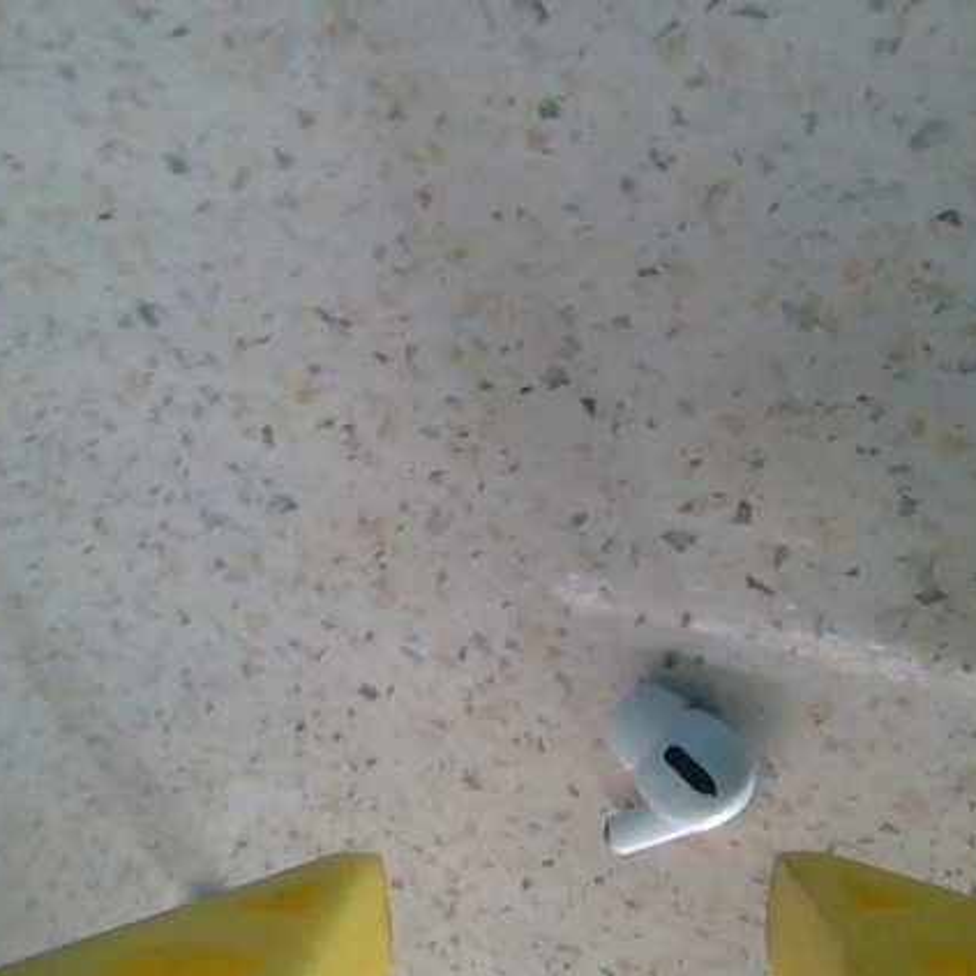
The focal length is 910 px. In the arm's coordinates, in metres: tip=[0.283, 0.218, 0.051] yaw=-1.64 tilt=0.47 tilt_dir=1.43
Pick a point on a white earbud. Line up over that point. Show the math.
White earbud: at (686, 760)
Spot straight below the gripper: (703, 710)
Error right in the image: about -0.001 m
Error up in the image: about -0.006 m
Image right, in the arm's axes = (cos(yaw), sin(yaw)) = (cos(-1.64), sin(-1.64)) = (-0.069, -0.998)
Image up, in the arm's axes = (-sin(yaw), cos(yaw)) = (0.998, -0.069)
Move = error right * image right + error up * image up = -0.001 * (-0.069, -0.998) + (-0.006) * (0.998, -0.069) = (-0.006, 0.001) m
Goal = tip + move = (0.283, 0.218) + (-0.006, 0.001) = (0.277, 0.219) m
Length of the move = sqrt((-0.006)^2 + 0.001^2) = 0.006 m
Lined up to begin with (within 0.02 m)? 0.006 < 0.02, so yes
